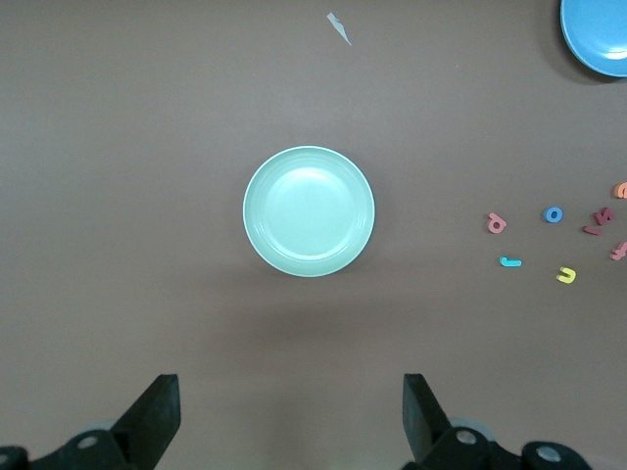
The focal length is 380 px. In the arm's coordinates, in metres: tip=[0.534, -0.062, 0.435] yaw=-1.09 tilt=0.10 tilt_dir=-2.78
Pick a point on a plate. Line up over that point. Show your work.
Plate: at (308, 200)
Spot straight below the gripper: (313, 227)
Offset right in the picture ≈ -0.006 m
Offset up in the picture ≈ 0.043 m
Picture right, in the arm's axes = (cos(yaw), sin(yaw)) = (cos(-1.09), sin(-1.09)) = (0.462, -0.887)
Picture up, in the arm's axes = (-sin(yaw), cos(yaw)) = (0.887, 0.462)
Move = offset right × picture right + offset up × picture up = -0.006 × (0.462, -0.887) + 0.043 × (0.887, 0.462) = (0.035, 0.025) m
New position = tip + move = (0.534, -0.062) + (0.035, 0.025) = (0.569, -0.037) m
Distance to move = √(0.035² + 0.025²) = 0.043 m
Lined up before the move (within 0.02 m)? 0.043 ≥ 0.02, so no
